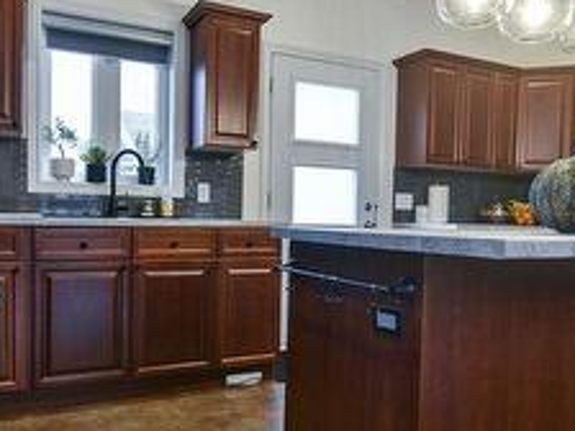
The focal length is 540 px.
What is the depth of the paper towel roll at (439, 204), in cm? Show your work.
Opposite edges: (439, 183), (438, 224)
Real size ≈ 31.8 cm
Size in pixels = √((439 − 438)² + (224 − 183)²) = 41 px
Distance from the camera = focal length × real size / size in pixels = 540 × 31.8 / 41 = 418.8 cm
